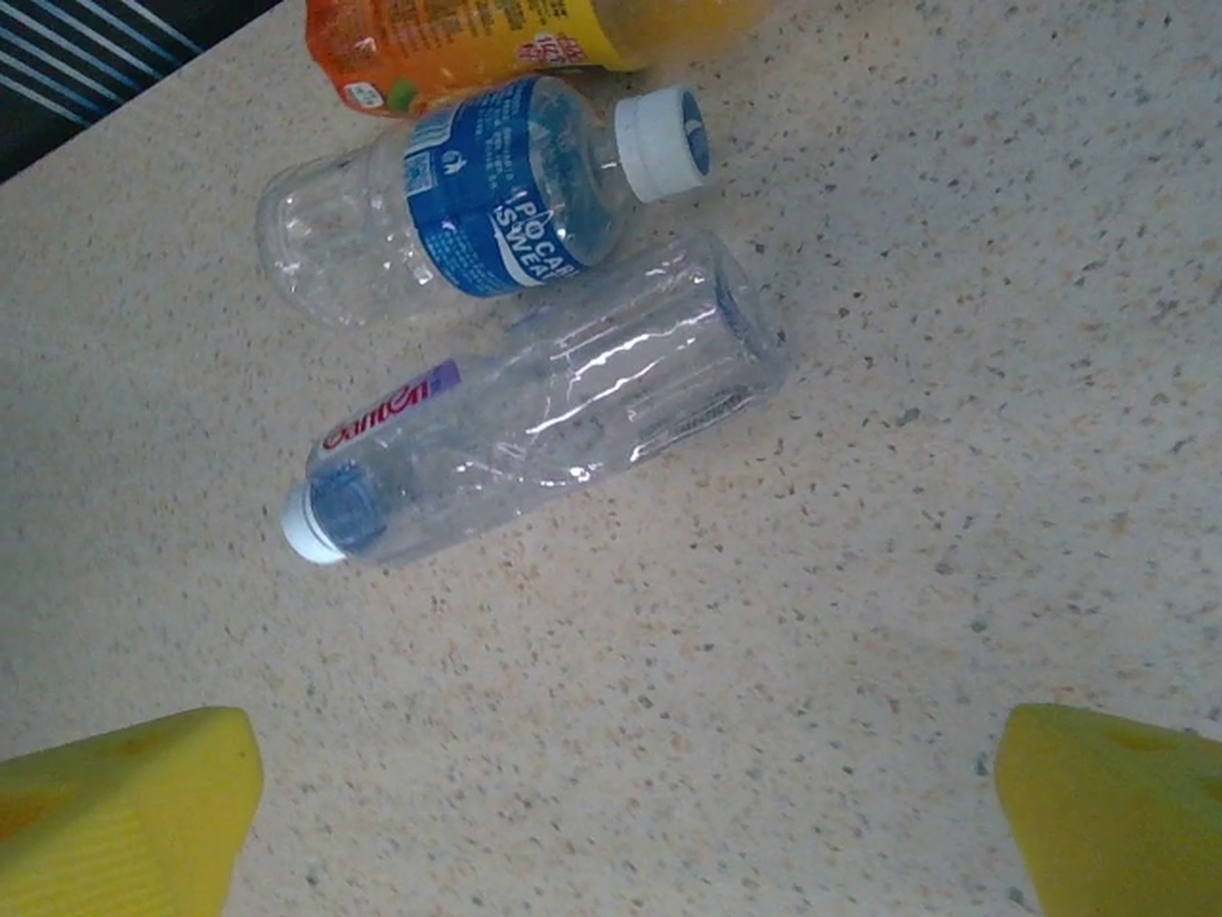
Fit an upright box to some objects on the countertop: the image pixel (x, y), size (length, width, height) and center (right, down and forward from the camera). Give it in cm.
clear plastic bottle: [663, 346]; [17.6, 5.0, 5.4]; [-3.2, -0.6, 24.7] cm
clear plastic bottle: [514, 188]; [15.7, 5.2, 6.4]; [-4.1, -8.1, 25.8] cm

